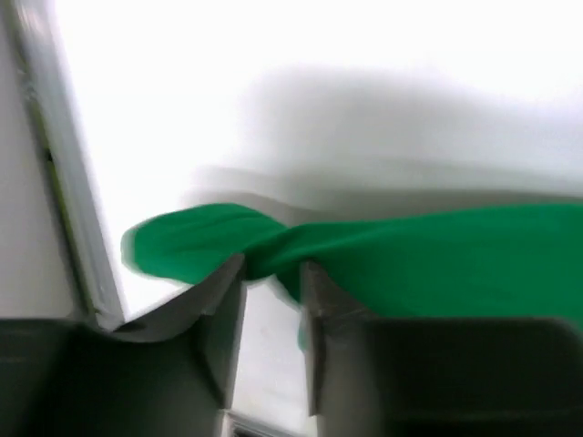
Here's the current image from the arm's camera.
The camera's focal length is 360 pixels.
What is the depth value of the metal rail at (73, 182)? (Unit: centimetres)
About 31.7 centimetres.
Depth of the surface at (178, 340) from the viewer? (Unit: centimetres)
About 6.2 centimetres.
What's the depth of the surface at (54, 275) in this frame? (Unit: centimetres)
About 41.5 centimetres.
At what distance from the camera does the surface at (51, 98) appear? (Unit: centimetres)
About 28.3 centimetres.
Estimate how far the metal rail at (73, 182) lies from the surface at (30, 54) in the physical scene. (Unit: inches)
About 4.1 inches.
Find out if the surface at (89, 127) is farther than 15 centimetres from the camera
Yes.
